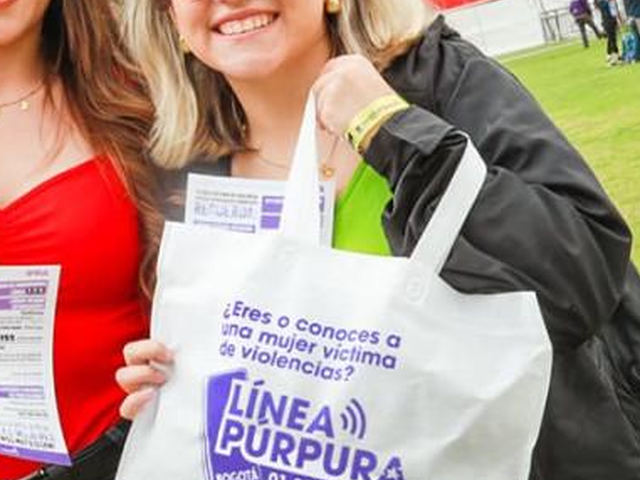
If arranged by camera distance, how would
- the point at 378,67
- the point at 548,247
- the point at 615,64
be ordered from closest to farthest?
the point at 548,247
the point at 378,67
the point at 615,64

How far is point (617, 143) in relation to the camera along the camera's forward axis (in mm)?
12784

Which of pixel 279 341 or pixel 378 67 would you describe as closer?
pixel 279 341

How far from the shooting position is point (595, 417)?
1.91 m

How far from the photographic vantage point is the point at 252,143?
2255 mm

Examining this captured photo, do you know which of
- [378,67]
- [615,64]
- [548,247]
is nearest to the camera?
[548,247]

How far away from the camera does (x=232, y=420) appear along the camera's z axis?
5.95 feet

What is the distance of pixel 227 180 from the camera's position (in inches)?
79.0

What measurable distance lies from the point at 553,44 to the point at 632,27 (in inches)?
513

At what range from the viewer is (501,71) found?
204 centimetres

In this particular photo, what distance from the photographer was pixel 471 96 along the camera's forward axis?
76.2 inches

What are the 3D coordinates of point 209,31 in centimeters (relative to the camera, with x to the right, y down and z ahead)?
(-23, -44, 213)

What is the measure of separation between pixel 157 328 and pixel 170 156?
48cm

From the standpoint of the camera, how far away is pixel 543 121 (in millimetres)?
1887

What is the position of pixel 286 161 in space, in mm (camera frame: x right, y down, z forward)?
(-75, -166, 2188)

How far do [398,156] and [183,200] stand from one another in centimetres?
63

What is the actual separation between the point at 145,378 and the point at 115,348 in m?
0.31

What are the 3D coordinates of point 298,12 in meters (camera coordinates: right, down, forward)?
(-0.05, -0.47, 2.12)

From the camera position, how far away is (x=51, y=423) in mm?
1890

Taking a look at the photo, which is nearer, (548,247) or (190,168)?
(548,247)

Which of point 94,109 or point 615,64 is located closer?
point 94,109

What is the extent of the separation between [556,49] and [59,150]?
105 feet

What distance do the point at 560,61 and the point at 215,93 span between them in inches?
1042
